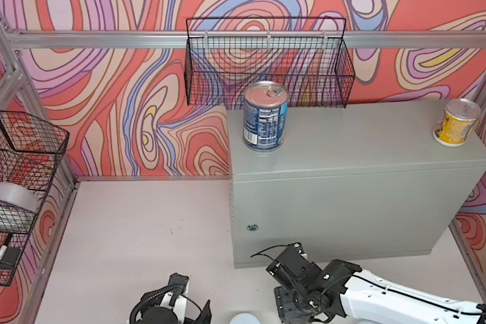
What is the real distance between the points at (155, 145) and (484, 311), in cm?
96.7
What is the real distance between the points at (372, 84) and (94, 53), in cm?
74.0
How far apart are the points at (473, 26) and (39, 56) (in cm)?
107.0
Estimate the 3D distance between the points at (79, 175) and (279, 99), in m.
0.802
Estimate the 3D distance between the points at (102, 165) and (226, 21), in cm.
59.8
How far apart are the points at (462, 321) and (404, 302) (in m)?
0.072
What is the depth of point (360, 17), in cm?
92.7
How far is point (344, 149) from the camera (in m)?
0.809
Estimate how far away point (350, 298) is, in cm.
57.3
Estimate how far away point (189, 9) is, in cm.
89.9
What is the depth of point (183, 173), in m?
1.270
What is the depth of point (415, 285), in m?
0.991
